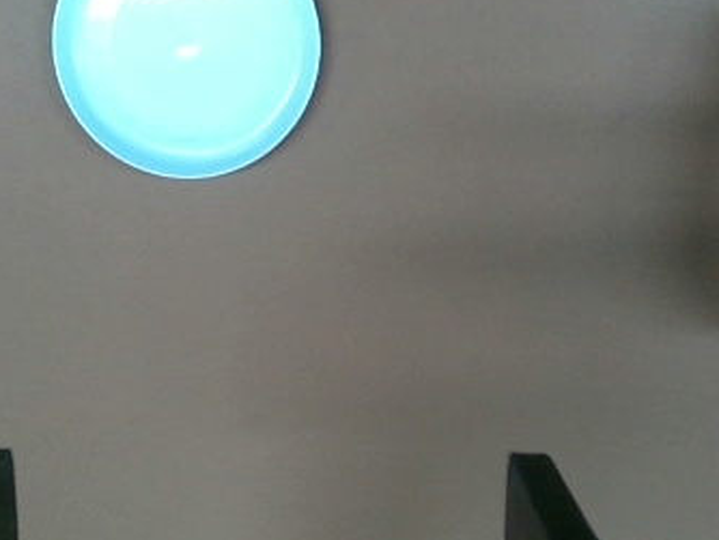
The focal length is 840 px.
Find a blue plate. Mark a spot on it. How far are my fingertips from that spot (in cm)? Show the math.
Where the fingertips would meet: pixel (260, 501), depth ≈ 16.4 cm
Blue plate: pixel (188, 24), depth ≈ 58.7 cm
Forward = object depth - fingertip depth = 58.7 - 16.4 = 42.3 cm
Right of the fingertips ≈ -7.7 cm
Down from the fingertips ≈ -17.6 cm
Total distance = √(forward² + right² + down²) = √(42.3² + (-7.7)² + (-17.6)²) = 46.5 cm
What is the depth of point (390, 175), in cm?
60.8
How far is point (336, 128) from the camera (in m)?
0.60
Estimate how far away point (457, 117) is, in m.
0.60
